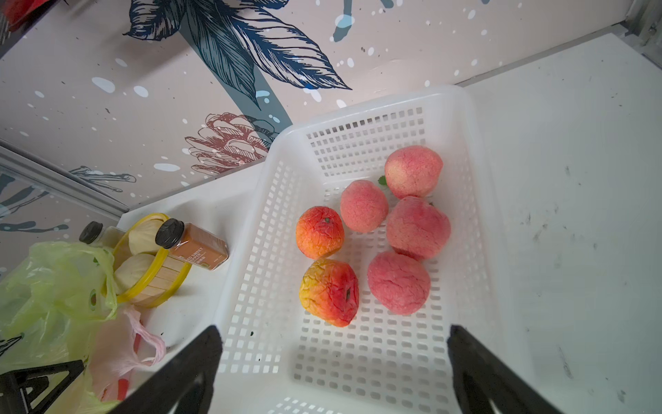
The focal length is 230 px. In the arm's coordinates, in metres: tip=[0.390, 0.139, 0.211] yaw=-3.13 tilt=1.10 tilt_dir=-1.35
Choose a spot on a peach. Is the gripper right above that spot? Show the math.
Peach: at (329, 283)
Going straight down, the gripper lands at: (404, 361)
Offset right in the image: about -0.057 m
Offset up in the image: about 0.064 m
Image right, in the arm's axes = (cos(yaw), sin(yaw)) = (cos(-3.13), sin(-3.13)) = (-1.000, -0.012)
Image up, in the arm's axes = (-sin(yaw), cos(yaw)) = (0.012, -1.000)
Move = offset right * image right + offset up * image up = -0.057 * (-1.000, -0.012) + 0.064 * (0.012, -1.000) = (0.058, -0.063) m
Goal = tip + move = (0.390, 0.139) + (0.058, -0.063) = (0.448, 0.076) m
Length of the move = sqrt(0.058^2 + (-0.063)^2) = 0.086 m
Lined up (within 0.02 m)? 0.086 >= 0.02, so no
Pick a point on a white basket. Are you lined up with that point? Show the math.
White basket: at (295, 365)
Going straight down, the gripper lands at: (404, 361)
Offset right in the image: about -0.131 m
Offset up in the image: about -0.003 m
Image right, in the arm's axes = (cos(yaw), sin(yaw)) = (cos(-3.13), sin(-3.13)) = (-1.000, -0.012)
Image up, in the arm's axes = (-sin(yaw), cos(yaw)) = (0.012, -1.000)
Move = offset right * image right + offset up * image up = -0.131 * (-1.000, -0.012) + (-0.003) * (0.012, -1.000) = (0.131, 0.005) m
Goal = tip + move = (0.390, 0.139) + (0.131, 0.005) = (0.521, 0.144) m
Length of the move = sqrt(0.131^2 + 0.005^2) = 0.131 m
Lined up (within 0.02 m)? 0.131 >= 0.02, so no
